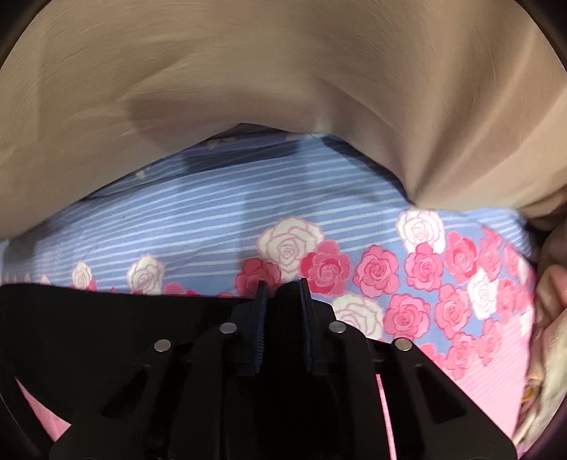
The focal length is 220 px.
Please report the distance between the lens and point (x=269, y=272).
Answer:
I'd estimate 134 mm.
Tell me the distance from the viewpoint to point (x=310, y=319).
Answer:
It's about 90 mm away.
What is the depth value of point (x=184, y=355)?
Answer:
Depth: 69 mm.
Could you estimate how far point (x=433, y=242) is from the camera?
Answer:
The camera is 129 mm from point (x=433, y=242).
how far away is point (x=284, y=274) from the camera in this shot
Answer:
About 133 mm.
Which is nearest the camera out of point (x=413, y=348) and point (x=461, y=239)?
Answer:
Point (x=413, y=348) is the nearer one.
